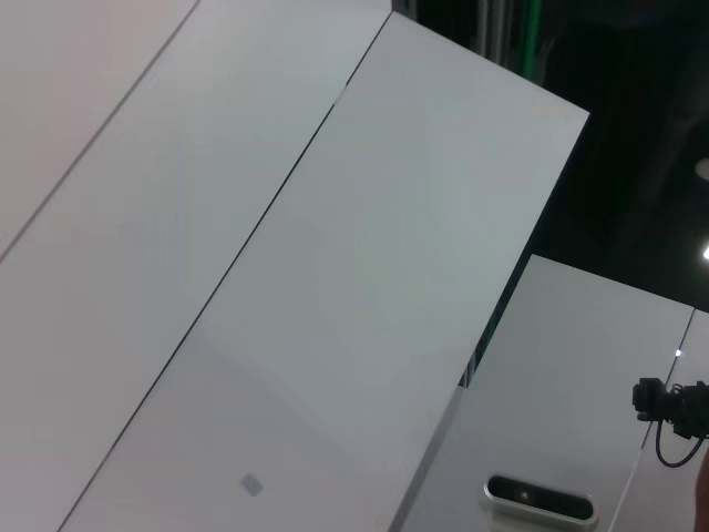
Relative to the camera, pixel column 106, row 78 sits at a depth of 63.7 centimeters.
Pixel column 453, row 100 lies at roughly 112.5 centimeters from the camera.
Pixel column 453, row 100 and pixel column 106, row 78 sit about 64.0 centimeters from each other.
